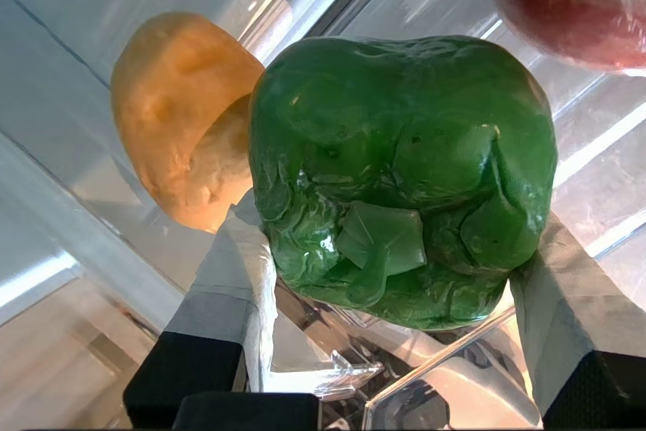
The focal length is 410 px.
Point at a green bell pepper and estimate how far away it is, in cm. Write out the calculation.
Pixel: (399, 171)
Edge pixels: (253, 185), (552, 181)
Apparent size = sqrt((552 - 253)^2 + (185 - 181)^2) = 299 px
True size: about 6.4 cm
Depth = focal length * true size / apparent size = 410 * 6.4 / 299 = 8.8 cm
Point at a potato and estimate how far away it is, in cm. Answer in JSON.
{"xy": [185, 116], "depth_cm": 13.9}
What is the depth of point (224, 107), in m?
0.140
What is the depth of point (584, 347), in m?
0.070
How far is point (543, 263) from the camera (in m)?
0.089
